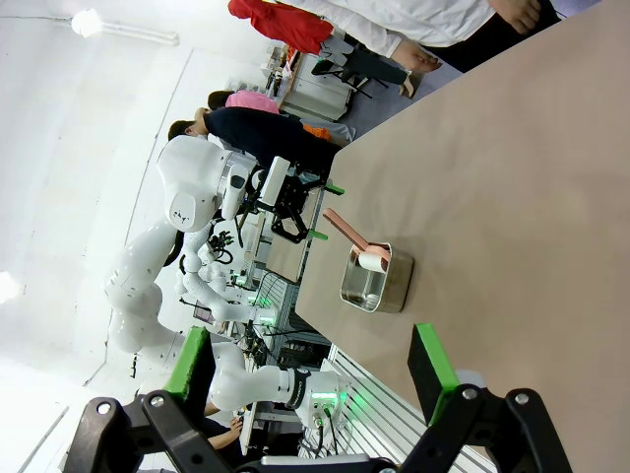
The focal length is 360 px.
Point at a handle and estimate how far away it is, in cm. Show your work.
Pixel: (340, 224)
Endpoints: (324, 210), (367, 248)
Size in the image = √((367 − 324)² + (248 − 210)²) = 57 px
Actual size ≈ 10.7 cm
Depth = focal length × actual size / size in the image = 360 × 10.7 / 57 = 67.6 cm
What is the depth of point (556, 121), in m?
0.367
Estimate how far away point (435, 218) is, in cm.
59.1
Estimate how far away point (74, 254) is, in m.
3.451
